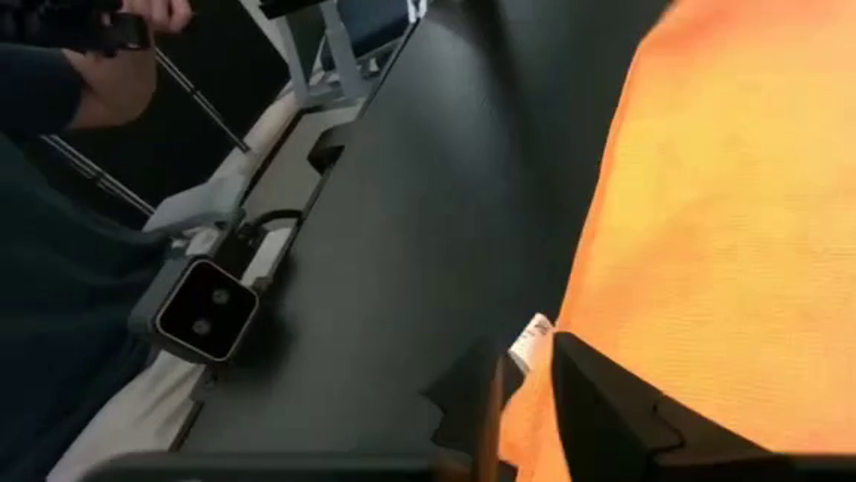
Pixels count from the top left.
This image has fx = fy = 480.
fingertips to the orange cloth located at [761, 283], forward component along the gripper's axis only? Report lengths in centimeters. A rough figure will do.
Roughly 6 centimeters
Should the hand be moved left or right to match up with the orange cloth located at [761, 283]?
Right
